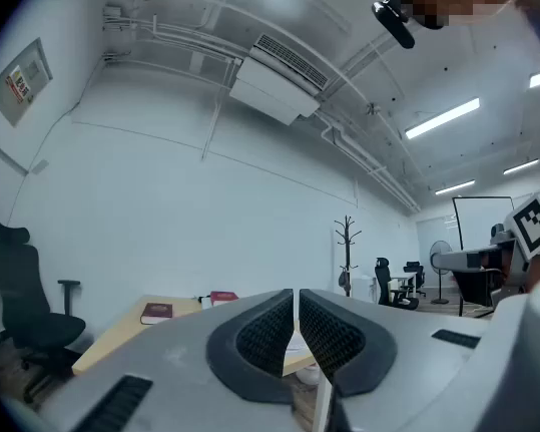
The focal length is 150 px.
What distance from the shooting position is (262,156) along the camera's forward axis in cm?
173.4

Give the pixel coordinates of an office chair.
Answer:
[28, 307]

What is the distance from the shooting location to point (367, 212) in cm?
263.2

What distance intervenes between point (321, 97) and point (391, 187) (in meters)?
2.451

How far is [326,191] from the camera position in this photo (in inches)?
84.04

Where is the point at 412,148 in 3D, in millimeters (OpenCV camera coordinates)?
(3392, -1677, 2535)

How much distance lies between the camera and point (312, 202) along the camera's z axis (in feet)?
6.371

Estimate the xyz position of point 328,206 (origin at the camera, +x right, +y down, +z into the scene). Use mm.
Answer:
(841, -133, 2085)

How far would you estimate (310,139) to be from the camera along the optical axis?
2.239m

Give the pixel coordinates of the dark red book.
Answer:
(155, 313)

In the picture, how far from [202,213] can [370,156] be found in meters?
2.449

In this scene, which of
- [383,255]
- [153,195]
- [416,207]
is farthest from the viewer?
[416,207]

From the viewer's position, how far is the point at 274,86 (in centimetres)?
131.5

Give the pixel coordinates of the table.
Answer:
(104, 342)

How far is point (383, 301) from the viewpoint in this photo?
5.526ft

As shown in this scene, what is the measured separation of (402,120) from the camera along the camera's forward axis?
186.0 cm

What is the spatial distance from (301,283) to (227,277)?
2.693 feet

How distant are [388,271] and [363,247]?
1.962 feet

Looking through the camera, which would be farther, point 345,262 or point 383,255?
point 383,255

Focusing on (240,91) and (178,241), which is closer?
(178,241)
